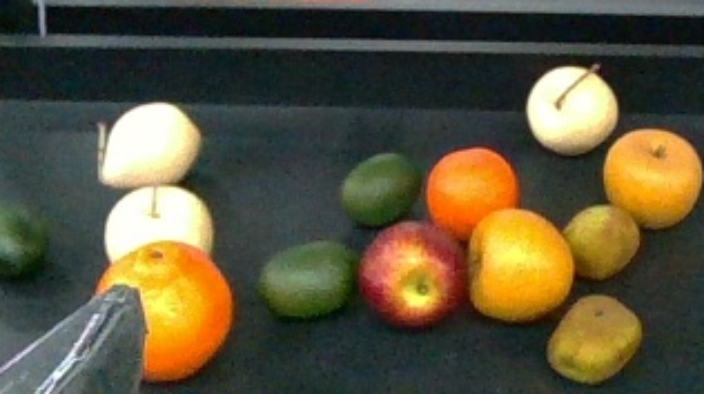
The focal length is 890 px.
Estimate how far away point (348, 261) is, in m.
0.717
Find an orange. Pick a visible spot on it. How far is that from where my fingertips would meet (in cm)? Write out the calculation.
Where the fingertips would meet: pixel (515, 321), depth ≈ 10.0 cm
Orange: pixel (186, 294), depth ≈ 61.8 cm
Ahead = object depth - fingertip depth = 61.8 - 10.0 = 51.8 cm
Right of the fingertips ≈ -18.9 cm
Down from the fingertips ≈ 9.8 cm
Total distance = sqrt(ahead^2 + right^2 + down^2) = sqrt(51.8^2 + (-18.9)^2 + 9.8^2) = 56.0 cm
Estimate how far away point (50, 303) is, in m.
0.724
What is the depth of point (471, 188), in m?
0.758
